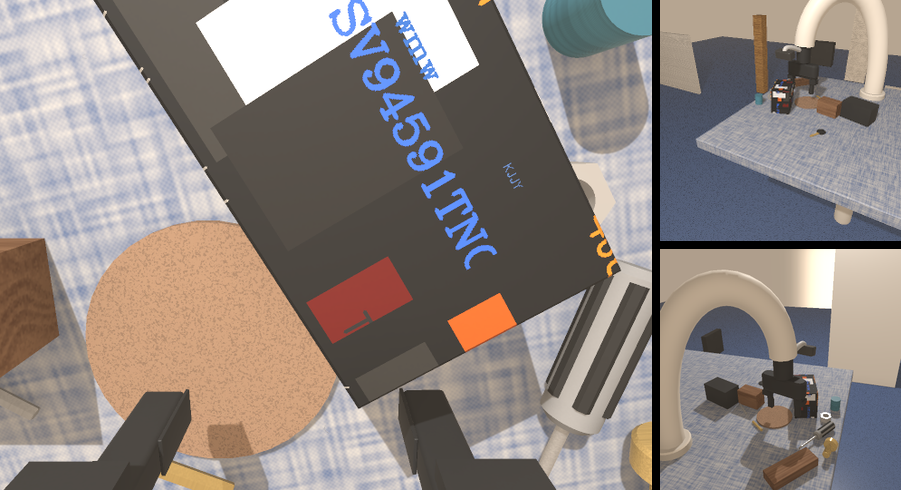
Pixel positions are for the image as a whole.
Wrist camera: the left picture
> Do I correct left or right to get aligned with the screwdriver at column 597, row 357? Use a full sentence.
The screwdriver at column 597, row 357 lies to the gripper's right.
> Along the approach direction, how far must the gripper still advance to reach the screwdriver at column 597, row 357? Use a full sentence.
Depth-wise, along the approach, the screwdriver at column 597, row 357 lies in front of the fingers by 0.5 in.
